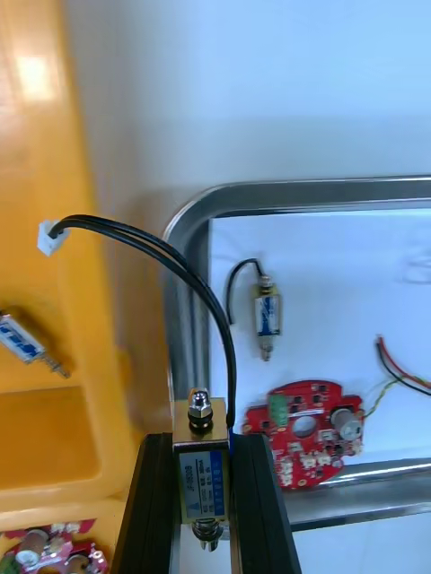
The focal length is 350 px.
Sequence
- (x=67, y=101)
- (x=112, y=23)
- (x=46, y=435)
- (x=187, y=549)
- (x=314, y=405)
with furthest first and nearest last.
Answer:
(x=187, y=549) → (x=314, y=405) → (x=46, y=435) → (x=112, y=23) → (x=67, y=101)

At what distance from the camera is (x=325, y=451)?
0.848 feet

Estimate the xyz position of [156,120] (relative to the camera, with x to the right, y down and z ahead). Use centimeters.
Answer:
(-2.5, -7.7, 17.2)

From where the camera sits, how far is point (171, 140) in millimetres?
177

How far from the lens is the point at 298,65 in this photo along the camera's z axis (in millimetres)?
171

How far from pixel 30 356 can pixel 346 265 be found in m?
0.192

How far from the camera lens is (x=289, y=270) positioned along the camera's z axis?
0.688 feet

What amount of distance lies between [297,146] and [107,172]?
0.327ft

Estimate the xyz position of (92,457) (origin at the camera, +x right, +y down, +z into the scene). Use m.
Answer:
(-0.058, 0.091, 0.178)

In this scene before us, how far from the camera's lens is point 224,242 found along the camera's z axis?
19.8 centimetres

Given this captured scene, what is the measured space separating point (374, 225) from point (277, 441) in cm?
16.3

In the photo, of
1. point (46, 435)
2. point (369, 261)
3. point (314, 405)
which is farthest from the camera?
point (314, 405)

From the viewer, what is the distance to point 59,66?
10.4cm

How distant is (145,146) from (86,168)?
67mm

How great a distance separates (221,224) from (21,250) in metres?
0.108

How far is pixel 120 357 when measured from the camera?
148mm

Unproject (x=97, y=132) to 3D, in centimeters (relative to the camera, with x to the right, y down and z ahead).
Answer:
(-5.3, -7.1, 17.1)

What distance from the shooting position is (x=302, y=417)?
25.4 centimetres

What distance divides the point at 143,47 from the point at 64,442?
0.661ft

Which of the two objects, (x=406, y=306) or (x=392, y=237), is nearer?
(x=392, y=237)

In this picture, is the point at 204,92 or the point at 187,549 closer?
the point at 204,92

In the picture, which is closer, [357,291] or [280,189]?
[280,189]

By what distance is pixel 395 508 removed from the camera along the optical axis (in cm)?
26.7
